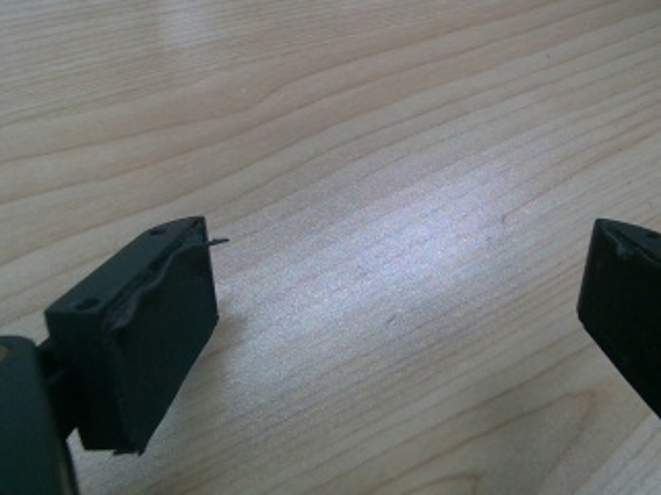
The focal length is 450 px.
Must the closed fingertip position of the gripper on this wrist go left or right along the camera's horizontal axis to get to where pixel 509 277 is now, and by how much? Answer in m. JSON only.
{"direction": "right", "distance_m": 0.033}

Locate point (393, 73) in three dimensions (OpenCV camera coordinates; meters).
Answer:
(0.023, -0.063, 0.160)

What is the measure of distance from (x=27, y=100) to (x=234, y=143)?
2.41 inches

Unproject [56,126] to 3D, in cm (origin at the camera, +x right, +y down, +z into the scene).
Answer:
(-7.9, -3.5, 13.7)

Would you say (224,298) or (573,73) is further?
(573,73)

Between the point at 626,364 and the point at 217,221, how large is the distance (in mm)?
104

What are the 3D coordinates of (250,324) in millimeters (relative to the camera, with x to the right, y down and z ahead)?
(-20, 20, 116)

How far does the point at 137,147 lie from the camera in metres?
0.136

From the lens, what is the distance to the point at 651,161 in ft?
0.505

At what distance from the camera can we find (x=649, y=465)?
0.107 metres

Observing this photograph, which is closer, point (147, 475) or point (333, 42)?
point (147, 475)

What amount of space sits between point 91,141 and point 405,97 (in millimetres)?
99

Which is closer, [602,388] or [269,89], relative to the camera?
[602,388]

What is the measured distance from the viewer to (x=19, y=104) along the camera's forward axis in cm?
13.9

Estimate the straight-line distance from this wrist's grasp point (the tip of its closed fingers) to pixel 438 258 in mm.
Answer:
22

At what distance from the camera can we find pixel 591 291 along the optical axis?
0.303 feet

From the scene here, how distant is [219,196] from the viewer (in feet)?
0.431

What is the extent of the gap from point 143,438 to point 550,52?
191 mm

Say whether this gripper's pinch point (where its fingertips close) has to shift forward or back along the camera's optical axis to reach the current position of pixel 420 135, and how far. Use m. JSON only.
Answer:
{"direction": "forward", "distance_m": 0.038}

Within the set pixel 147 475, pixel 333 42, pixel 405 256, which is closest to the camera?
pixel 147 475

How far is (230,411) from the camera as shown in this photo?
10.7 centimetres

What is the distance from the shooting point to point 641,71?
176 millimetres

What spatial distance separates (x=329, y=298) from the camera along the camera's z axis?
0.397 ft

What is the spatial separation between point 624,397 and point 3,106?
19.4 centimetres

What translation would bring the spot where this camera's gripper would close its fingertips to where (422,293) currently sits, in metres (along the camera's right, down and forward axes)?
(0.006, 0.011, 0.013)

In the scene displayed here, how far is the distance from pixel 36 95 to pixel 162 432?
10.7 cm

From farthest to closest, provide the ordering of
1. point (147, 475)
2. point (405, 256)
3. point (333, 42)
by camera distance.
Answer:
point (333, 42) > point (405, 256) > point (147, 475)
